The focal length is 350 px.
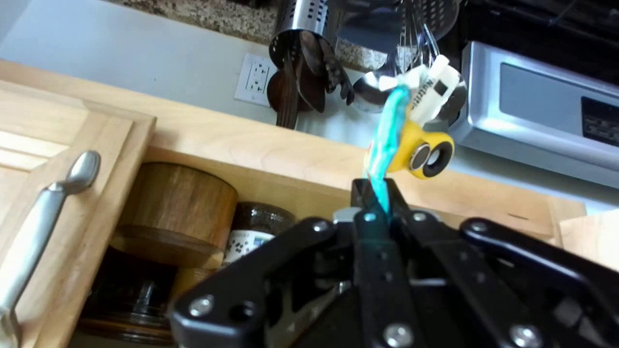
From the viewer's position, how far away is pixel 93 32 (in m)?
0.64

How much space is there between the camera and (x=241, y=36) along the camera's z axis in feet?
2.31

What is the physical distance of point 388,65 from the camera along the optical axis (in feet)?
1.85

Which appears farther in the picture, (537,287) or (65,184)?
(65,184)

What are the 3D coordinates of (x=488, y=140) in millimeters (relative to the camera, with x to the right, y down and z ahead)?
(296, -57, 594)

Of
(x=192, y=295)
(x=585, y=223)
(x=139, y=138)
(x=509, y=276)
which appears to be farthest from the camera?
(x=585, y=223)

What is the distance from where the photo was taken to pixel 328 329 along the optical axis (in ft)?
0.26

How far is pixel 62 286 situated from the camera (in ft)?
0.62

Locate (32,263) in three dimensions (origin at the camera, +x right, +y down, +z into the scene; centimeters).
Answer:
(-13.6, 4.3, 17.4)

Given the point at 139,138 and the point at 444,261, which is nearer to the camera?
the point at 444,261

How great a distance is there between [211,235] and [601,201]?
0.79 m

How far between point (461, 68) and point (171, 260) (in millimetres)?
568

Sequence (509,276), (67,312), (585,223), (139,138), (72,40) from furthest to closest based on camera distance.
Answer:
1. (72,40)
2. (585,223)
3. (139,138)
4. (67,312)
5. (509,276)

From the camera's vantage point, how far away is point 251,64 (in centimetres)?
68.3

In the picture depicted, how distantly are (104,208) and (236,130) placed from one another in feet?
0.35

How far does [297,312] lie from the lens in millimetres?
113

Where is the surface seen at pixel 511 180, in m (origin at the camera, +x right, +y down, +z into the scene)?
(0.395, 0.011, 0.702)

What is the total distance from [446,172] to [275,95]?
0.39m

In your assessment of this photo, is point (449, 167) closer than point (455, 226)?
No

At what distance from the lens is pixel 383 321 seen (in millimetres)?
72

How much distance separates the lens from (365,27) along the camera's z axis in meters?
0.47

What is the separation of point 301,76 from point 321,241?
0.45 m

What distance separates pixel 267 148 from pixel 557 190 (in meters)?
0.69
